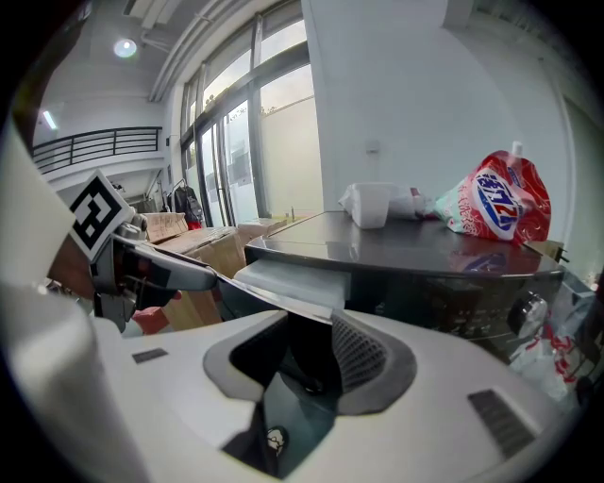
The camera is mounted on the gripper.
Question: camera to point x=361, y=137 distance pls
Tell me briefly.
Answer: The photo places point x=361, y=137 at a depth of 0.81 metres.

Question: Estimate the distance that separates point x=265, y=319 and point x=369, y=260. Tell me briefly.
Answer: The distance separating point x=265, y=319 and point x=369, y=260 is roughly 0.13 metres.

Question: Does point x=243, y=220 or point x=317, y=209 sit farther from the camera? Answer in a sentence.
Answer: In terms of distance to the camera, between point x=243, y=220 and point x=317, y=209 the larger belongs to point x=243, y=220.

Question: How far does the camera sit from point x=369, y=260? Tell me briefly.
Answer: The z-distance from the camera to point x=369, y=260 is 0.16 metres.

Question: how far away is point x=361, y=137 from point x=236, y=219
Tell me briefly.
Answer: The straight-line distance between point x=236, y=219 and point x=361, y=137 is 2.09 metres.

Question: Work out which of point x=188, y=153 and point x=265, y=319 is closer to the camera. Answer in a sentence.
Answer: Of point x=265, y=319 and point x=188, y=153, the one nearer the lens is point x=265, y=319.

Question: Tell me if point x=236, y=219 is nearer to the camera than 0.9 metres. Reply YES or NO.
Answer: NO

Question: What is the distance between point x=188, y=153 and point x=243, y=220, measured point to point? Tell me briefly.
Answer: The distance separating point x=188, y=153 and point x=243, y=220 is roughly 2.47 metres.

